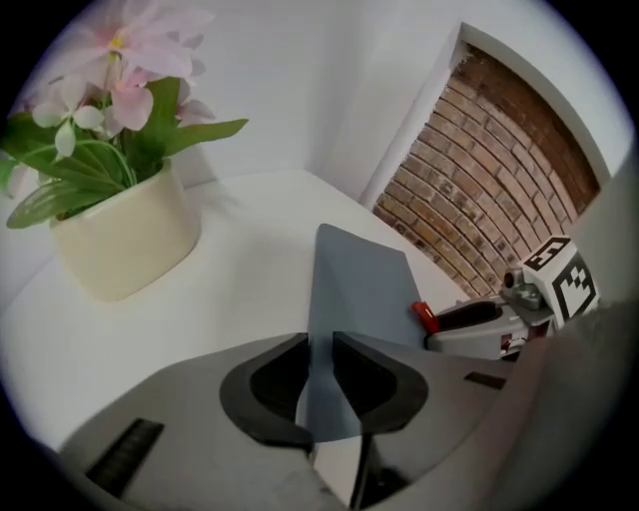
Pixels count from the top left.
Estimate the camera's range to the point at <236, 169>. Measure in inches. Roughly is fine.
9 in
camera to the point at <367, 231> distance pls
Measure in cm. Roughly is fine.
27 cm
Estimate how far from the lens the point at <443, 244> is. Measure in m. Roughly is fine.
0.51 m
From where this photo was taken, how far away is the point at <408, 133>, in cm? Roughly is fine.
37 cm
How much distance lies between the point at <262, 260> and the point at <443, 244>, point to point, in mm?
666 mm
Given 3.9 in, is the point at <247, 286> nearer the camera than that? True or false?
False
